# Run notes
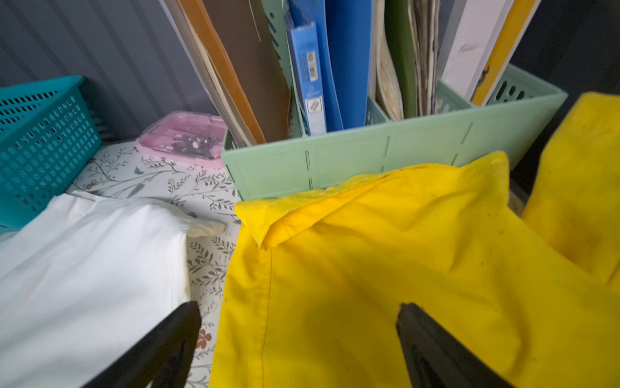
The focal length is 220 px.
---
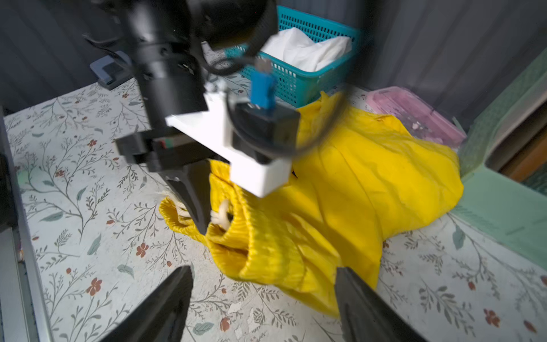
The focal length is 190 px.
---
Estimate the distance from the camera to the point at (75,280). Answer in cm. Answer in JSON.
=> {"value_cm": 26.1}
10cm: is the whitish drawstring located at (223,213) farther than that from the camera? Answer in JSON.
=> {"value": true}
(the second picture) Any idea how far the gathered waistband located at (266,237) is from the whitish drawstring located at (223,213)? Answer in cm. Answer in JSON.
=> {"value_cm": 4.7}
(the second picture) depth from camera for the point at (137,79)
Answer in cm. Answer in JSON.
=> {"value_cm": 14.8}
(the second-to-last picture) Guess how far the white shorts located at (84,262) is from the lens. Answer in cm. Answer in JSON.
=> {"value_cm": 25.1}
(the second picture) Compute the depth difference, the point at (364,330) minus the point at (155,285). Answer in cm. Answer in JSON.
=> {"value_cm": -18.4}
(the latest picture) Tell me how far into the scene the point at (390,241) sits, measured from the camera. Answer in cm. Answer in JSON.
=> {"value_cm": 28.8}
